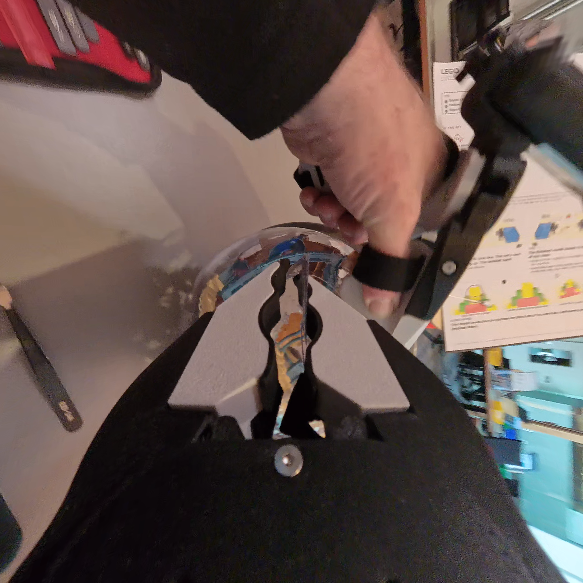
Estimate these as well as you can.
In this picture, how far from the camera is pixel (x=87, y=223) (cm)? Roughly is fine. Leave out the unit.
20
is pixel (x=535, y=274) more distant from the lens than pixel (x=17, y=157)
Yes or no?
Yes
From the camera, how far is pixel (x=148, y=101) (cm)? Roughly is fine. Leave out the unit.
24
